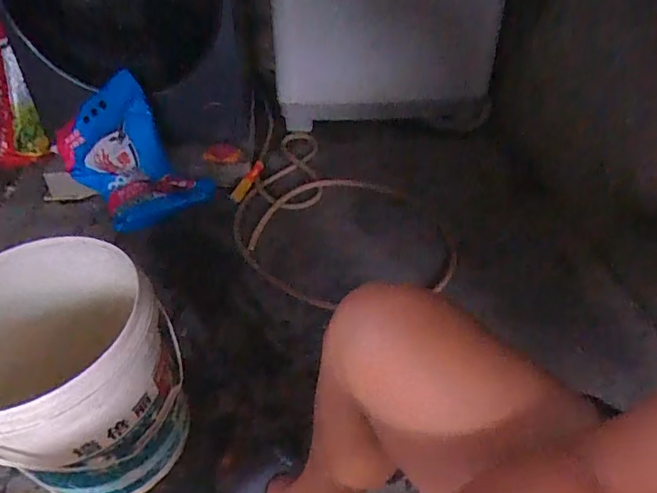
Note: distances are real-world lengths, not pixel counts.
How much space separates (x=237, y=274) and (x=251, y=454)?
17.44 inches

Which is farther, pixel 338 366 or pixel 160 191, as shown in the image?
pixel 160 191

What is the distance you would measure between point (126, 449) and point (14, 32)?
39.94 inches

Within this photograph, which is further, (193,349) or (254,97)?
(254,97)

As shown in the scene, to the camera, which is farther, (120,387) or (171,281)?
(171,281)

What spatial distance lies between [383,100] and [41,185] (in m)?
1.080

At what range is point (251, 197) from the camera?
1.309 metres

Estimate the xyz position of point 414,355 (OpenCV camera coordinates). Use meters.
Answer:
(0.075, 0.094, 0.429)

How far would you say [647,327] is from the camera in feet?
3.643

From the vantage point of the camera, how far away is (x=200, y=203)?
4.278 ft

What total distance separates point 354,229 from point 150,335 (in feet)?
2.355

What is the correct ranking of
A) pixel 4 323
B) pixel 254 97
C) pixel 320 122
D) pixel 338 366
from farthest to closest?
pixel 320 122 → pixel 254 97 → pixel 4 323 → pixel 338 366

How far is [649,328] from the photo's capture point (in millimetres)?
1108

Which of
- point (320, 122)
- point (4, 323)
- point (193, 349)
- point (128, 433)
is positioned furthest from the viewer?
point (320, 122)

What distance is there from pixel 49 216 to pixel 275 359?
33.33 inches

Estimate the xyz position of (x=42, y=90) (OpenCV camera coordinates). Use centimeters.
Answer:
(-73.5, -40.0, 127.4)

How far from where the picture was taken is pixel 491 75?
5.450 ft

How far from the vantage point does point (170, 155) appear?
127.3 cm

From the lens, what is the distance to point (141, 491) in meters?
0.821

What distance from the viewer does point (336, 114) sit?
1697 mm

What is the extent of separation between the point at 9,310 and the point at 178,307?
1.078 ft

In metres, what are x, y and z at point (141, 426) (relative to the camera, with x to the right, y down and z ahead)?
(-0.279, 0.268, 0.738)

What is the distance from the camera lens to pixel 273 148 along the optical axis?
1.729 meters
